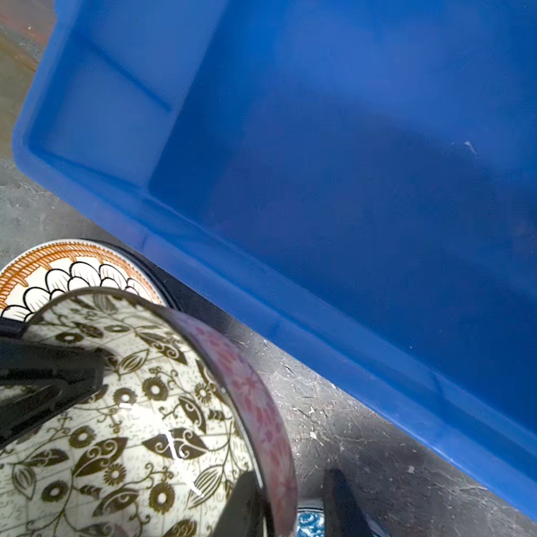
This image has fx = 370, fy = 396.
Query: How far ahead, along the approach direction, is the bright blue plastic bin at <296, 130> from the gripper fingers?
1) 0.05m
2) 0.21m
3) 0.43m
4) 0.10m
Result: 2) 0.21m
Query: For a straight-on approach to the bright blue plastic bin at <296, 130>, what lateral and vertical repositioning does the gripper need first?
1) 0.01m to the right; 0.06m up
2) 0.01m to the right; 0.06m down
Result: 1) 0.01m to the right; 0.06m up
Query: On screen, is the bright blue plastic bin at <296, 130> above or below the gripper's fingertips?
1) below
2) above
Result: 2) above
